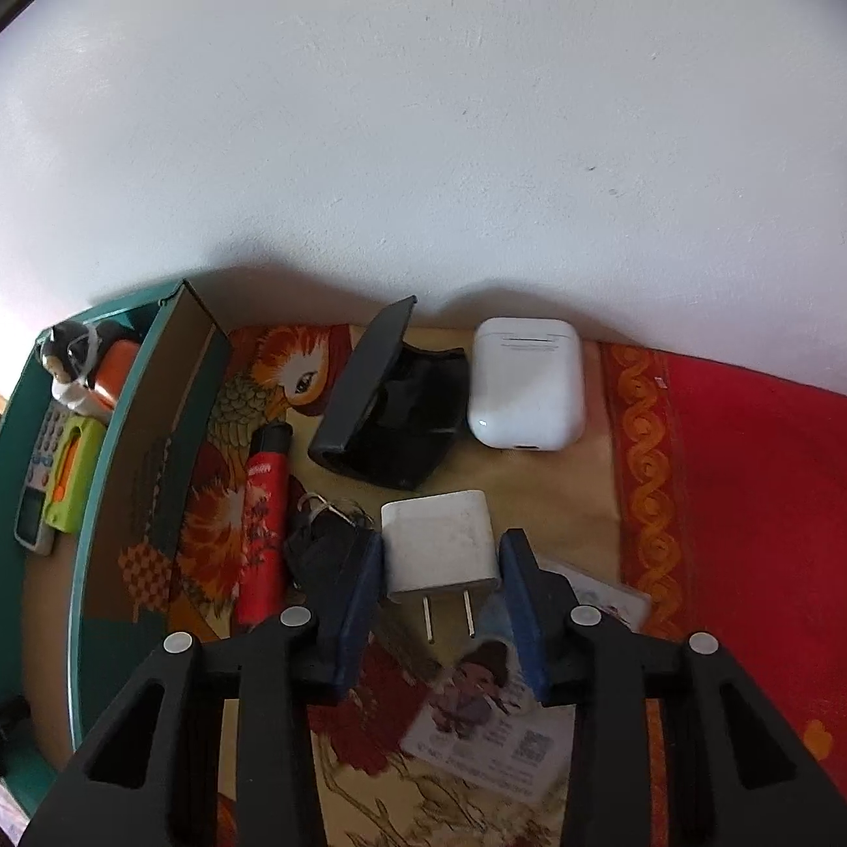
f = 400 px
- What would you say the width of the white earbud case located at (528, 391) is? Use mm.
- 44 millimetres
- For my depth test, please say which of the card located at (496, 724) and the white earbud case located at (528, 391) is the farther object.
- the white earbud case
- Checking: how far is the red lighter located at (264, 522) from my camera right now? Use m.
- 0.137 metres
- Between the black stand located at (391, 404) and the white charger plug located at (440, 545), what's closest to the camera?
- the white charger plug
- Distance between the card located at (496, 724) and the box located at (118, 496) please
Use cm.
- 16.3 centimetres
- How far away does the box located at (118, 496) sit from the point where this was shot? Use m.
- 0.117 metres
